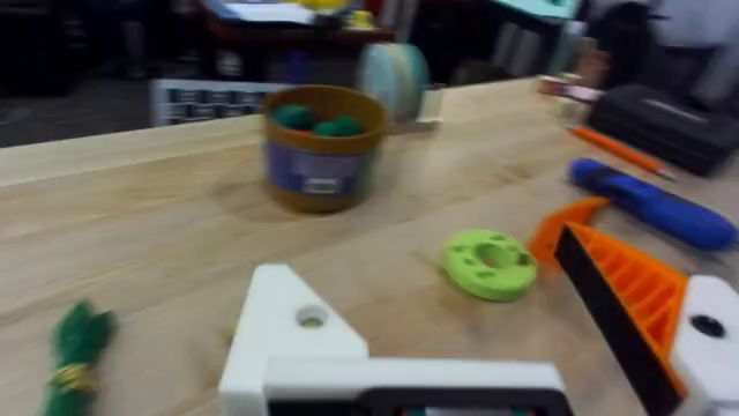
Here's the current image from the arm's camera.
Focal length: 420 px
What gripper opening do I need for the green disc near (489, 261) (meters)? 0.086m.
how wide the bucket is (meters)? 0.118m.
camera to the blue screwdriver distance pls
Report lengths in meters. 0.506m.
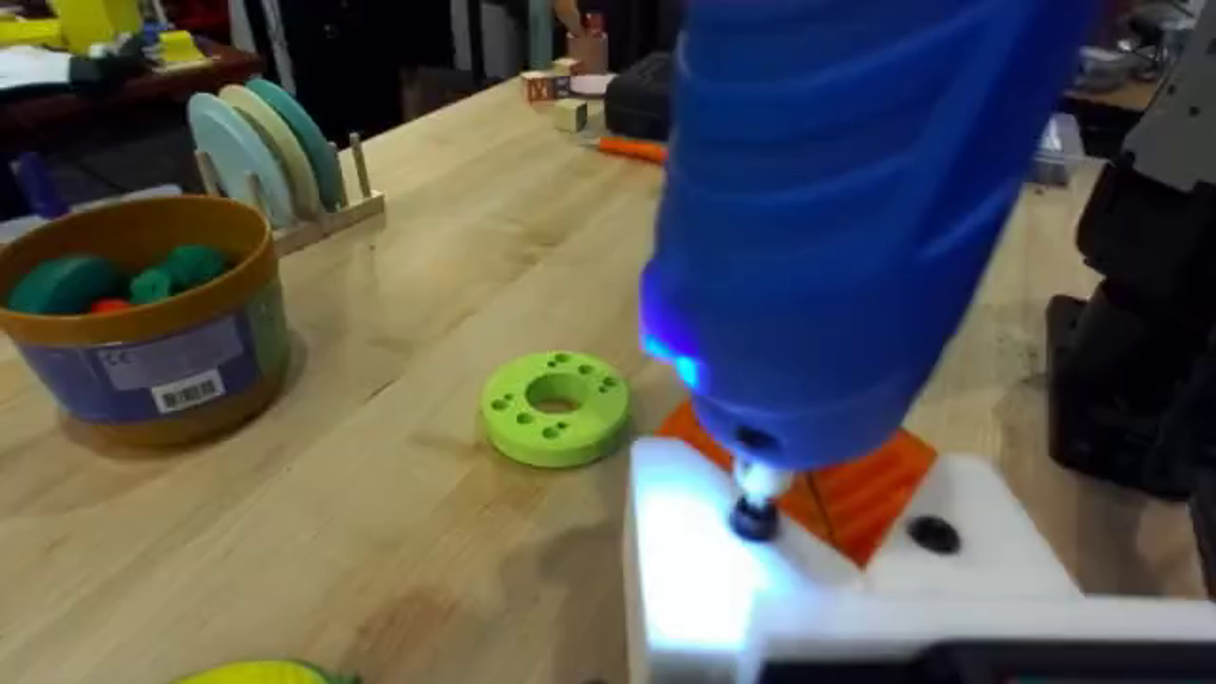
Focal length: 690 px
camera to the green disc near (555, 396) distance pls
Report lengths in meters. 0.430m.
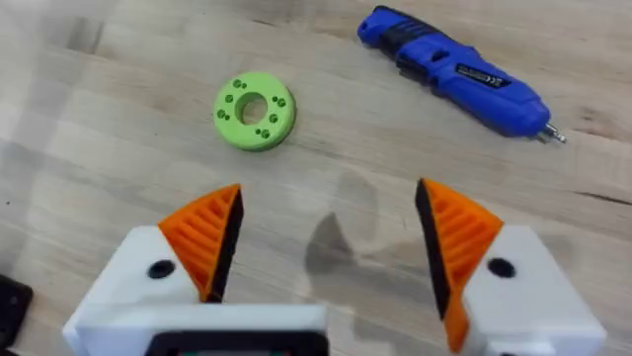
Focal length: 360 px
camera to the green disc distance pls
Report lengths in meters. 0.392m.
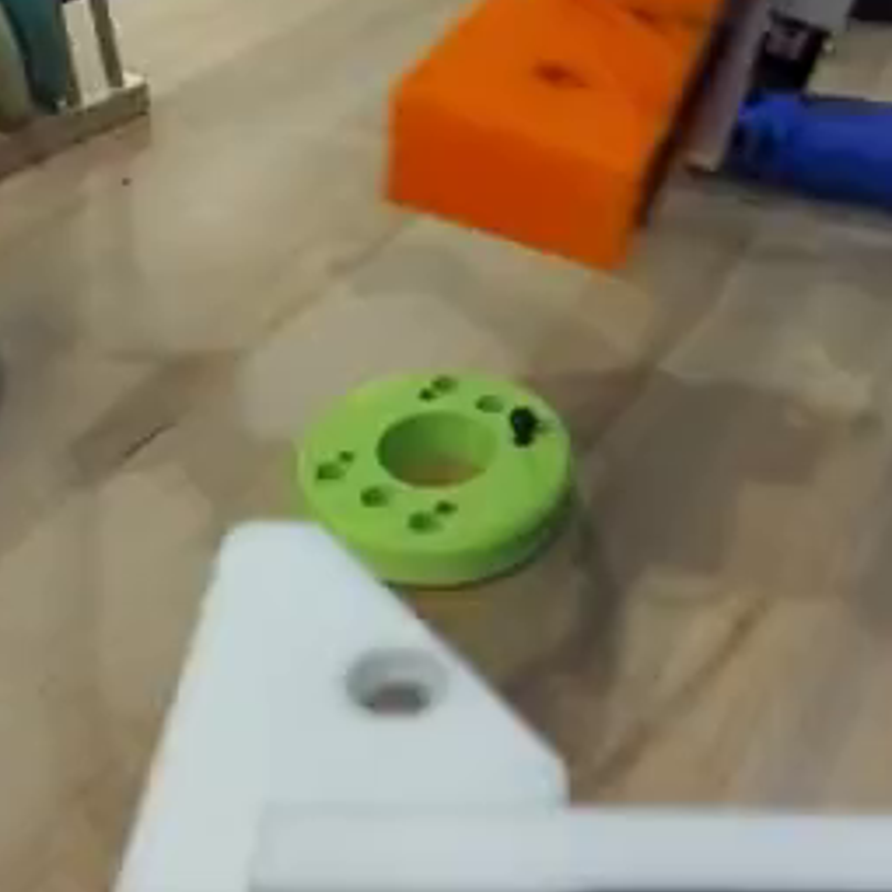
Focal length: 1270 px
camera to the green disc near (435, 456) distance pls
Report lengths in meters. 0.427m.
